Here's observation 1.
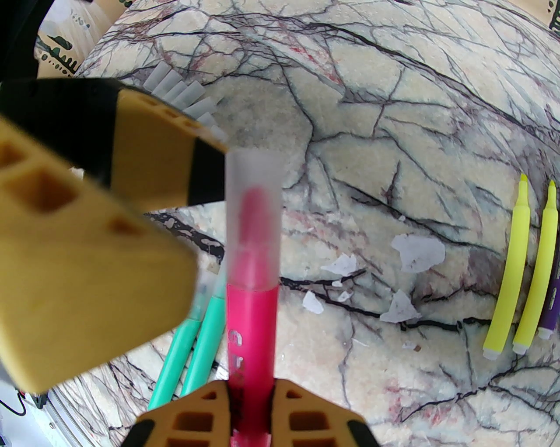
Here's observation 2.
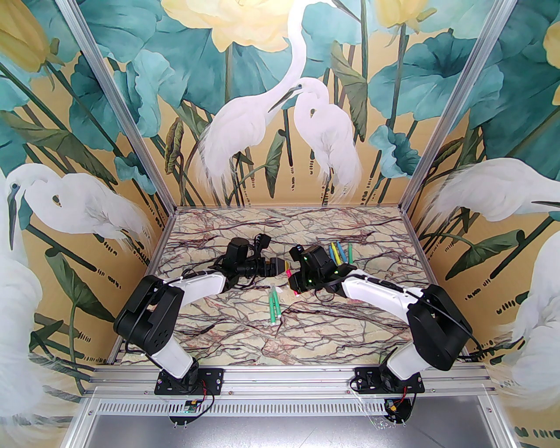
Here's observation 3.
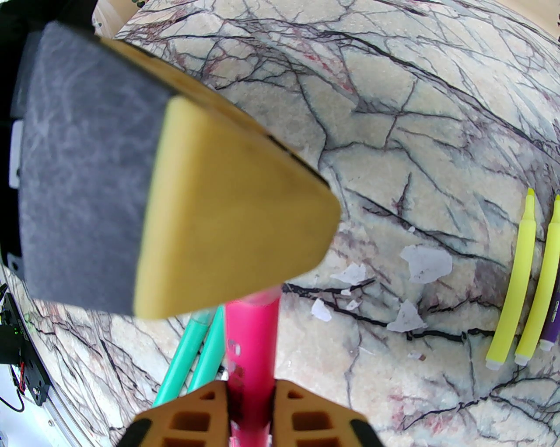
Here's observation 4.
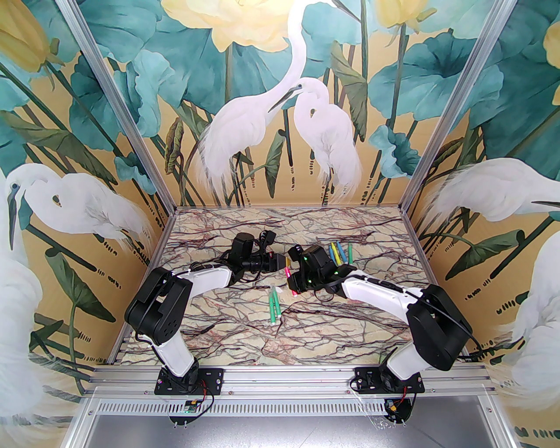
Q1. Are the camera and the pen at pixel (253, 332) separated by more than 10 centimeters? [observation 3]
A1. Nope.

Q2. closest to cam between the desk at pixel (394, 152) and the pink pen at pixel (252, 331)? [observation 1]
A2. Pretty sure it's the pink pen.

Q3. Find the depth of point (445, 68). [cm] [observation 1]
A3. Close to 17.0 centimeters.

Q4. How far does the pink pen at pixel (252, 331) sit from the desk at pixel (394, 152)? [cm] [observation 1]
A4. About 16.0 centimeters.

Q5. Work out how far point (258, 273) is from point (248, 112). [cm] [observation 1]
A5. I get 18.7 centimeters.

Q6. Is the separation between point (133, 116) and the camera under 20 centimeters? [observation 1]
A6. Yep.

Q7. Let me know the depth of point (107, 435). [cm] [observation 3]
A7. Point (107, 435) sits about 21.3 centimeters away.

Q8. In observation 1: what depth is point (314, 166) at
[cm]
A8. About 19.7 centimeters from the camera.

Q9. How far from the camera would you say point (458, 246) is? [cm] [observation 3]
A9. That's 15.0 centimeters.

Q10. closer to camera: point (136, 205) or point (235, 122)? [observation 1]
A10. Point (136, 205) is in front.

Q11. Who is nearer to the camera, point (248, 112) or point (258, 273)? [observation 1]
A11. That would be point (258, 273).

